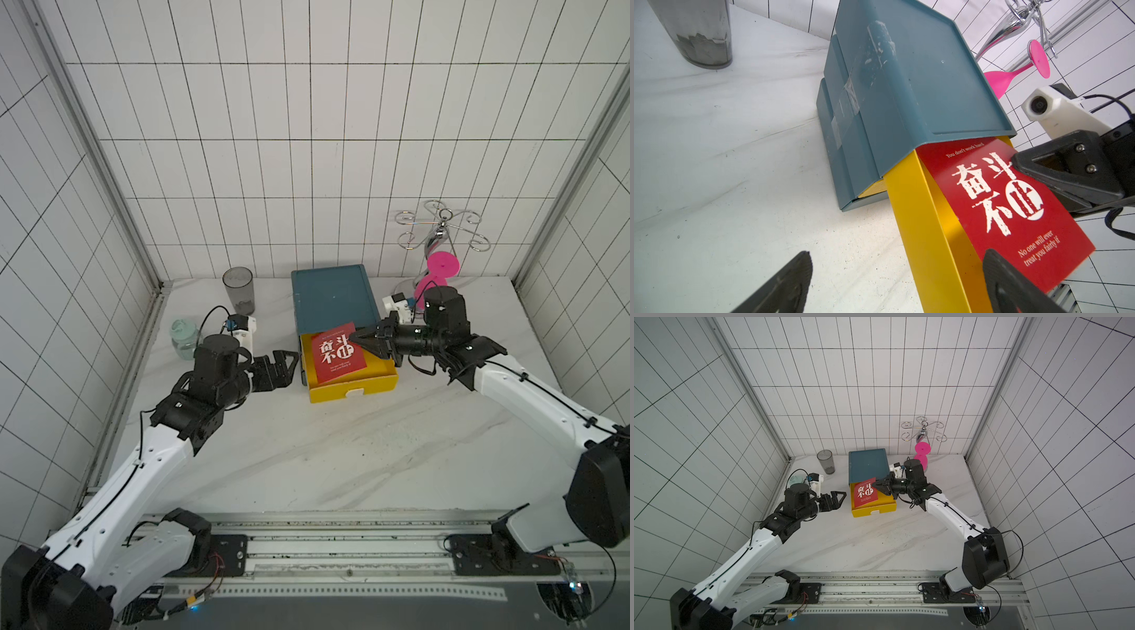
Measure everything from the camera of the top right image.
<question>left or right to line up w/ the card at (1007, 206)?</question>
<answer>right</answer>
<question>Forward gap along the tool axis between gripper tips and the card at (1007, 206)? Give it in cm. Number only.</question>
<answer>5.3</answer>
